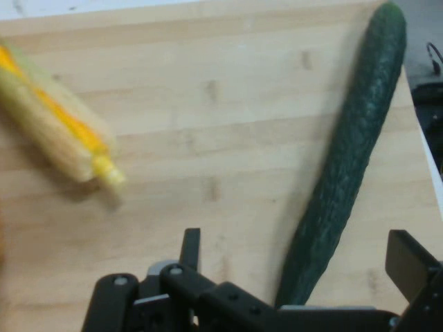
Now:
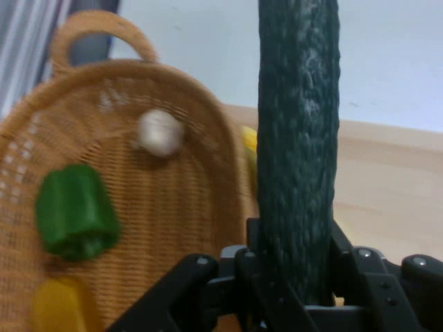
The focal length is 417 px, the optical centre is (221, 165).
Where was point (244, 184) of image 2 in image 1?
out of view
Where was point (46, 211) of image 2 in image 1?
out of view
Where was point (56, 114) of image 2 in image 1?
out of view
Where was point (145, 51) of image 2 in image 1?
out of view
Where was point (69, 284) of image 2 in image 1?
out of view
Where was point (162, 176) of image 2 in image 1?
out of view
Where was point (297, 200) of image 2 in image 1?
moved
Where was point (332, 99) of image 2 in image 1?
moved
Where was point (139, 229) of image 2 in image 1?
out of view
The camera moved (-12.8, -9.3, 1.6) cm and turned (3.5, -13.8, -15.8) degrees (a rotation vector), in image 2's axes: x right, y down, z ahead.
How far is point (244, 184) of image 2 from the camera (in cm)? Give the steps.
In image 1: out of view, so can't triangulate
Depth ≈ 35.0 cm
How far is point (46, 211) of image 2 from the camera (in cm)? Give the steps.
In image 1: out of view, so can't triangulate
Depth ≈ 37.8 cm
